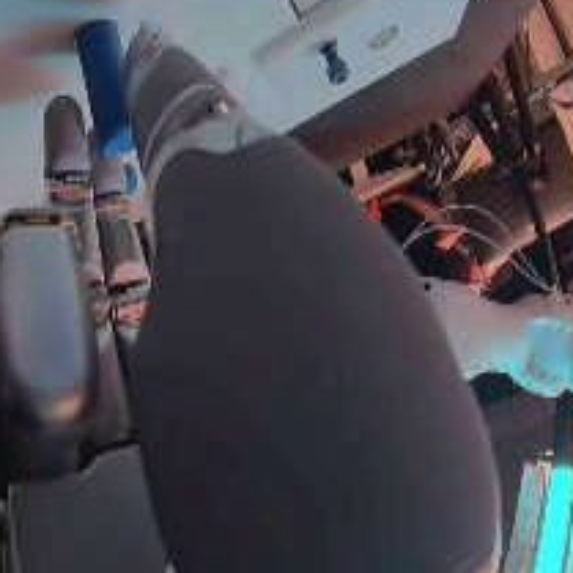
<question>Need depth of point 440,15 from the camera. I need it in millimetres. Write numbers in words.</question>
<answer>two hundred forty-six millimetres</answer>
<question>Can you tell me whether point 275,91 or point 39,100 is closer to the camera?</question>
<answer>point 39,100</answer>
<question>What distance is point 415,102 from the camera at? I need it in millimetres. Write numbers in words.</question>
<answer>four hundred eighty-three millimetres</answer>
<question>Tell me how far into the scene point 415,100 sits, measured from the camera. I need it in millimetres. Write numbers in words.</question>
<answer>four hundred sixty-six millimetres</answer>
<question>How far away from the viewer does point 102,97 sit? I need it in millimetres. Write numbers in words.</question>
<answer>one hundred two millimetres</answer>
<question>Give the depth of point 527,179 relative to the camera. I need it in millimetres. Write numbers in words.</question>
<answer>six hundred sixty-two millimetres</answer>
